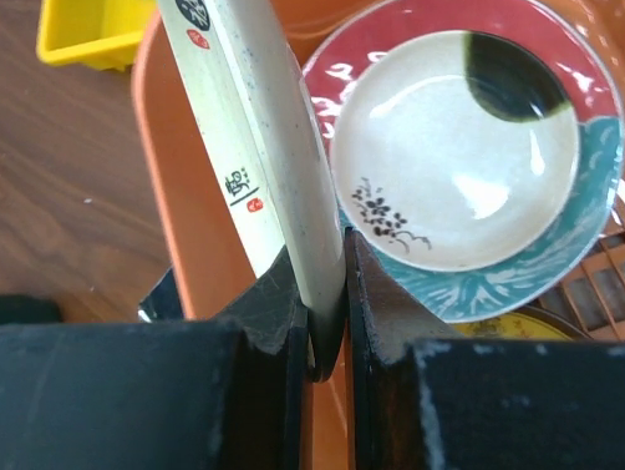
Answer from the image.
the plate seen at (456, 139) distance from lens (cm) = 31.0
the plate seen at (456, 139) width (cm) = 14.8
